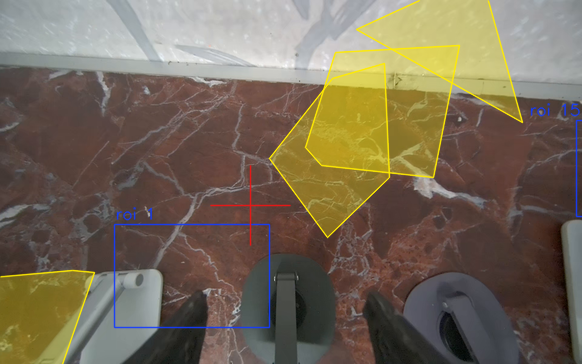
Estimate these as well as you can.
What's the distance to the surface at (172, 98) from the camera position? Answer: 24.6cm
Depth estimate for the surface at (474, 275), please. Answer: 17.7cm
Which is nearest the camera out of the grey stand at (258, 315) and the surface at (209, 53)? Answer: the grey stand at (258, 315)
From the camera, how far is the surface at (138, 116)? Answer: 24.3cm
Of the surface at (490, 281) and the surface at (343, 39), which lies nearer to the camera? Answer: the surface at (490, 281)
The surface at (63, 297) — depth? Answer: 19.6cm
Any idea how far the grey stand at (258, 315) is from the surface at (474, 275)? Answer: 19.0cm
